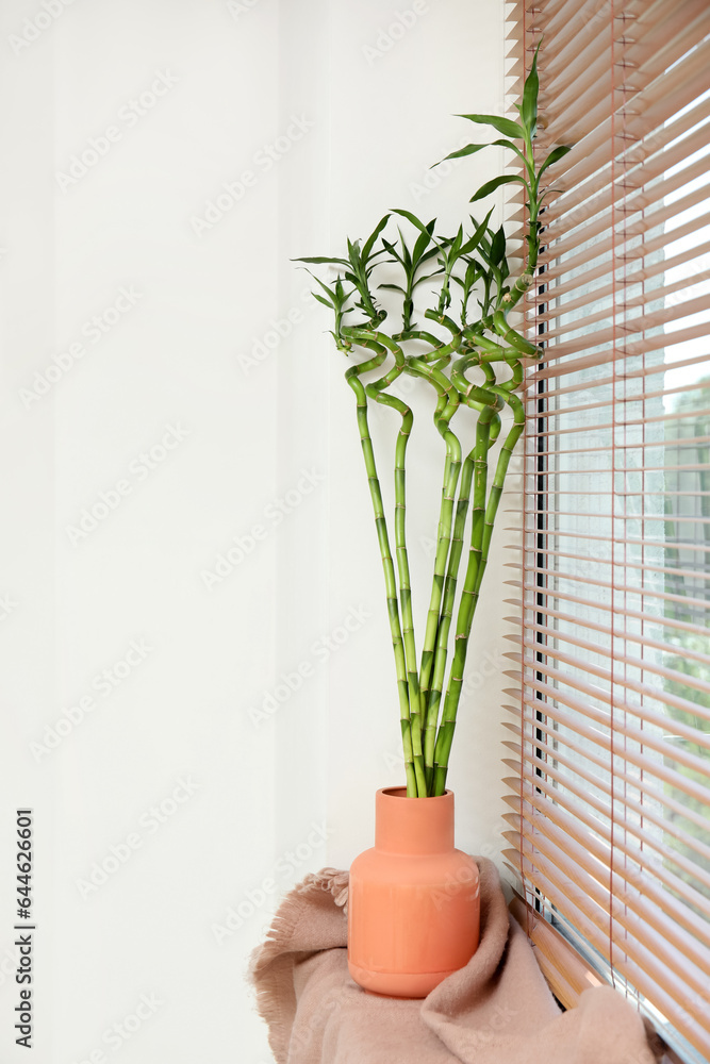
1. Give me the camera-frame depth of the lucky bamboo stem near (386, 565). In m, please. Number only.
1.288
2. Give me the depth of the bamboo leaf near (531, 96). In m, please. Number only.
1.173
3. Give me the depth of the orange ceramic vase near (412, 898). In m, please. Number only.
1.192
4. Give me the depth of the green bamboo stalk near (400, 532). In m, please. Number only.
1.296
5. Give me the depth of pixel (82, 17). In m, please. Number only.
1.494
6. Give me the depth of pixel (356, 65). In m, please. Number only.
1.377
